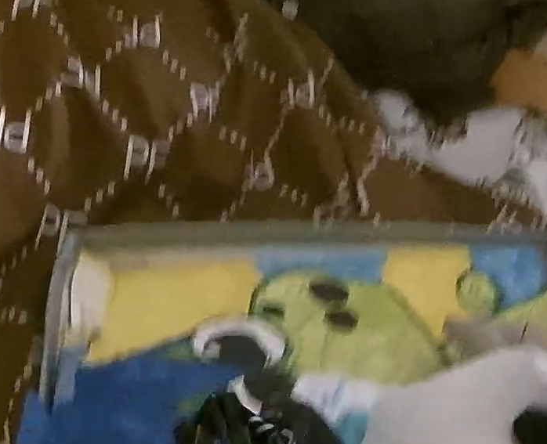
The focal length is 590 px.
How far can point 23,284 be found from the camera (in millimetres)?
313

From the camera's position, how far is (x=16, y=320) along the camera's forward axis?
29.2 cm

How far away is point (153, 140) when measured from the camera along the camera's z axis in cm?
38.6

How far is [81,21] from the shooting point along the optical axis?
38.9 centimetres

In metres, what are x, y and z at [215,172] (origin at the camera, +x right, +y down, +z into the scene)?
(-0.040, -0.035, 0.415)

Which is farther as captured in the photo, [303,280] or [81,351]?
[303,280]

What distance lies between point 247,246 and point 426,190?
0.553ft

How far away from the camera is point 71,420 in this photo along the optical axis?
0.23 meters

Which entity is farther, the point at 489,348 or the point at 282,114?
the point at 282,114

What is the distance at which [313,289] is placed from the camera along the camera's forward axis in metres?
0.36

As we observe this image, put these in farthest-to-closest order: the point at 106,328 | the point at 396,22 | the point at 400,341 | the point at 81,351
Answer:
the point at 396,22
the point at 400,341
the point at 106,328
the point at 81,351

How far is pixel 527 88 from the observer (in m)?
0.61

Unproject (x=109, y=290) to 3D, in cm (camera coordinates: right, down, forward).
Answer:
(-9.5, 3.9, 33.0)

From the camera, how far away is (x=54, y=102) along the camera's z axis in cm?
35.5

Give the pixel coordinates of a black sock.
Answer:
(295, 426)

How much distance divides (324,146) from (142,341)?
0.689ft

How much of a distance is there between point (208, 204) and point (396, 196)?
0.14 m

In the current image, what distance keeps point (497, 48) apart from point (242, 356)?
51.0 cm
